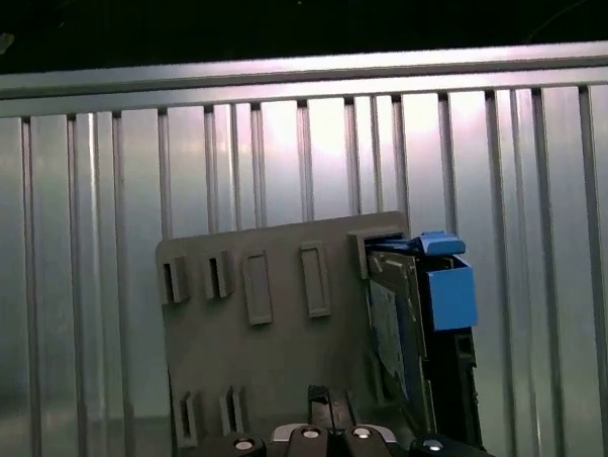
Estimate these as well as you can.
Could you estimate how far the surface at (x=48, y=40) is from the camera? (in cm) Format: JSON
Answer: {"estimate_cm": 117.3}
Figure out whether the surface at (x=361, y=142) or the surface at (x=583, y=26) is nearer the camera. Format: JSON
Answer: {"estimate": "surface at (x=361, y=142)"}
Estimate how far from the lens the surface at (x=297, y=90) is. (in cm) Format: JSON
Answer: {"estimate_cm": 33.6}
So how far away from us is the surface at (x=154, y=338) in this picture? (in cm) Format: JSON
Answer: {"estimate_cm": 33.2}
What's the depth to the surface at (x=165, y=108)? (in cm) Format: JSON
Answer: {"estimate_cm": 33.8}
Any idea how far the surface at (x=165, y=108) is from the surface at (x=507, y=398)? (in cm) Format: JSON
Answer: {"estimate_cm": 37.8}
